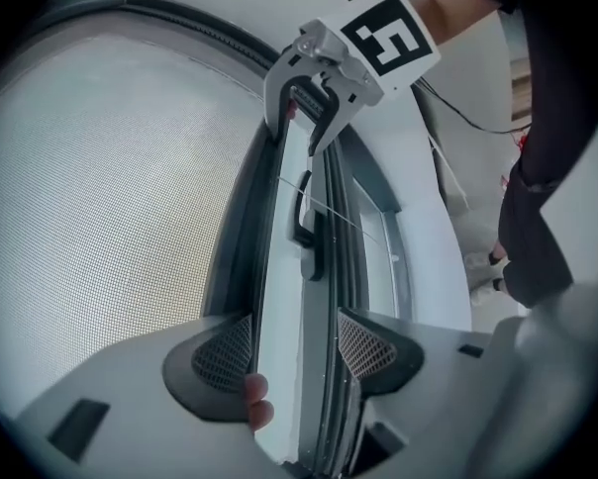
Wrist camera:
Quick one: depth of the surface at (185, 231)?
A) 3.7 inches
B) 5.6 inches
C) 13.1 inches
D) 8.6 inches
B

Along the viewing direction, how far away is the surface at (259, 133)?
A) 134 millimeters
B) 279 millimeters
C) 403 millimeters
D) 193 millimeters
A

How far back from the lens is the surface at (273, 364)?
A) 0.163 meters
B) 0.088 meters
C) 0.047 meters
A

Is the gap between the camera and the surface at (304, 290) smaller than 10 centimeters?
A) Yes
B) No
B

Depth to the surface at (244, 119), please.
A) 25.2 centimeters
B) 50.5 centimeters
A

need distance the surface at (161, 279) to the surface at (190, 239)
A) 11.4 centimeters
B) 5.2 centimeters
B

